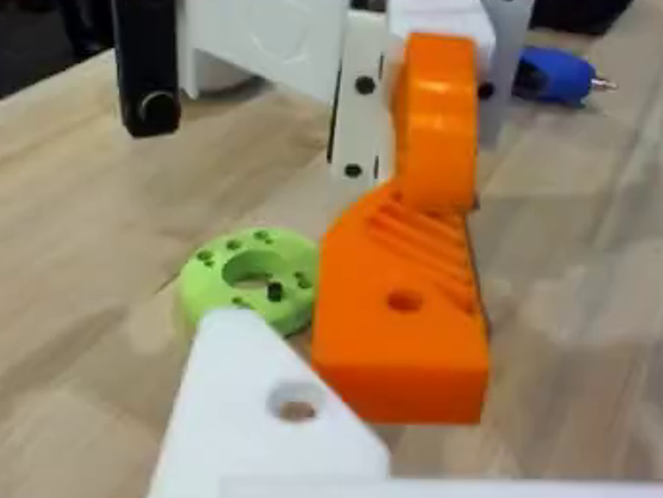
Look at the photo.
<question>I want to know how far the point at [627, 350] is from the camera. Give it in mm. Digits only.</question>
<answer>384</answer>
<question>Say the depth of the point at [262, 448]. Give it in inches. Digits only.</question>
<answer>5</answer>
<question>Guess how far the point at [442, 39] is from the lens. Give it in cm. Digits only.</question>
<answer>20</answer>
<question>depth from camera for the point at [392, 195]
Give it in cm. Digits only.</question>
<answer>19</answer>
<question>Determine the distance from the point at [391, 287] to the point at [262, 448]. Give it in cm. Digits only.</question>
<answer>6</answer>
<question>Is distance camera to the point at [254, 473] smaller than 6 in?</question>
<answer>yes</answer>
